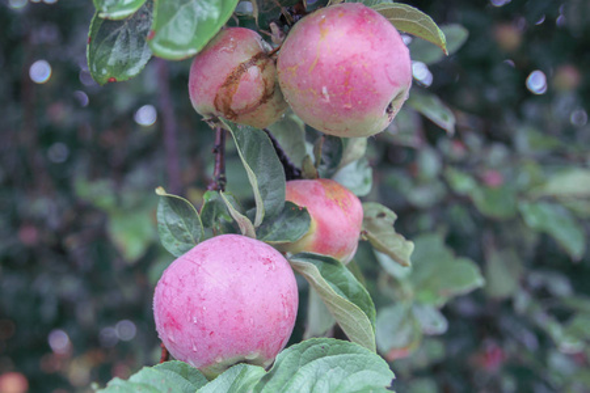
Now find how far the red apple @ (226,304) is from the green leaf @ (260,169).
8.1 cm
Before the grasp: does the red apple @ (226,304) fit within a 10 cm grip aperture? True or false?
True
